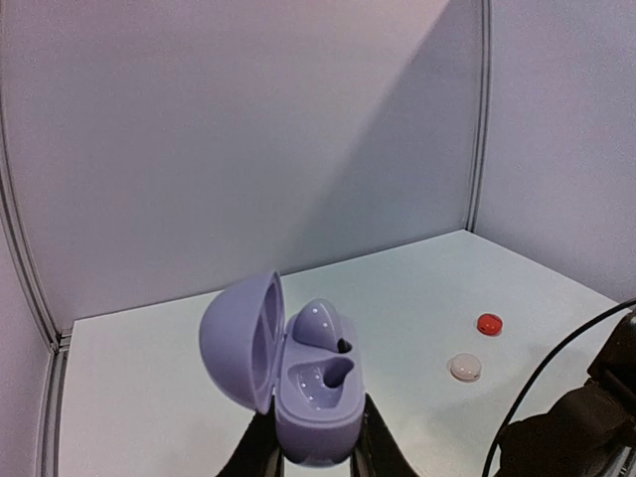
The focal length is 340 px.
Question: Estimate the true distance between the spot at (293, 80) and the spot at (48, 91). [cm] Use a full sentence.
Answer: The estimated distance from the spot at (48, 91) to the spot at (293, 80) is 45.2 cm.

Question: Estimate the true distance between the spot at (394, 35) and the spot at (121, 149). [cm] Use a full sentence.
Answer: The estimated distance from the spot at (121, 149) to the spot at (394, 35) is 62.7 cm.

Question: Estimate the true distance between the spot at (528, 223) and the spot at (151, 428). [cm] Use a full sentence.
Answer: The estimated distance from the spot at (151, 428) to the spot at (528, 223) is 102.7 cm.

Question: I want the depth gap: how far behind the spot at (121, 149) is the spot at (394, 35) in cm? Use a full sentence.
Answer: The depth gap between the spot at (121, 149) and the farther spot at (394, 35) is 17.5 cm.

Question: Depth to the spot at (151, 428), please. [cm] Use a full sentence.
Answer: The camera sees the spot at (151, 428) at a depth of 36.3 cm.

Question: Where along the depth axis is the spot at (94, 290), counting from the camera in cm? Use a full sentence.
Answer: The range from the camera to the spot at (94, 290) is 55.3 cm.

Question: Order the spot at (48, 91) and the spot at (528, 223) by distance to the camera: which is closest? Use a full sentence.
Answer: From the camera's viewpoint, the closer of the spot at (48, 91) and the spot at (528, 223) is the spot at (48, 91).

